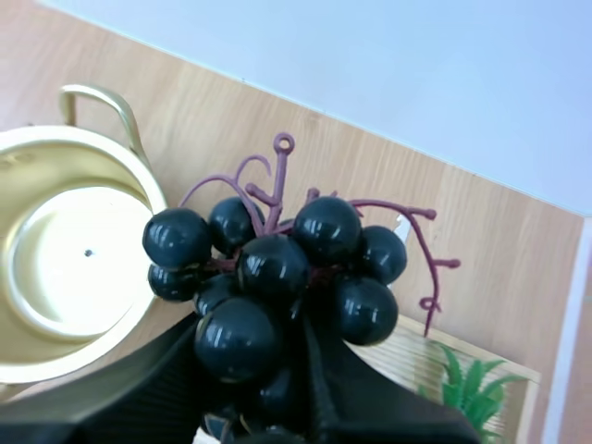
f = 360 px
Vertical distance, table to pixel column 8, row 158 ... 2.7 in
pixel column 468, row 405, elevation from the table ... 2.4 in
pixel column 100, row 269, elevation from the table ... 0.0 in
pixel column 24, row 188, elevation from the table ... 1.2 in
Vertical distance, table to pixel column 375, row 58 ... 0.9 in
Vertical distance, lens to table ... 12.1 in
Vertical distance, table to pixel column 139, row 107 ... 0.0 in
